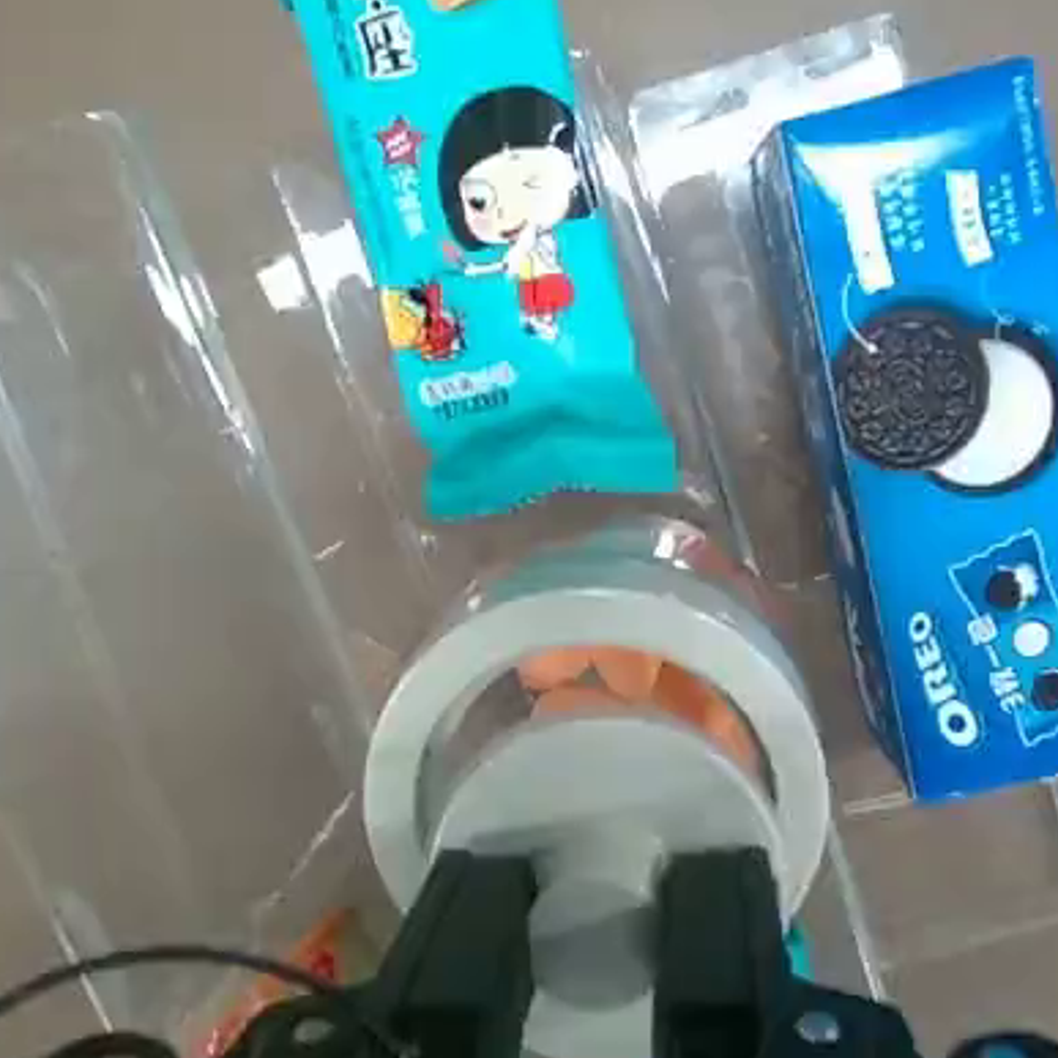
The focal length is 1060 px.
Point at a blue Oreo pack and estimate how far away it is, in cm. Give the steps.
Position in the image: (909, 203)
Edges: (887, 97), (1017, 779)
Size in the image = √((1017 − 887)² + (779 − 97)²) = 694 px
Physical size ≈ 17.1 cm
Distance = focal length × physical size ÷ size in the image = 1060 × 17.1 ÷ 694 = 26.1 cm
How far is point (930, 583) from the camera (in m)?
0.264
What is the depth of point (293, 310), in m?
0.325
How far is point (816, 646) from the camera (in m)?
0.355
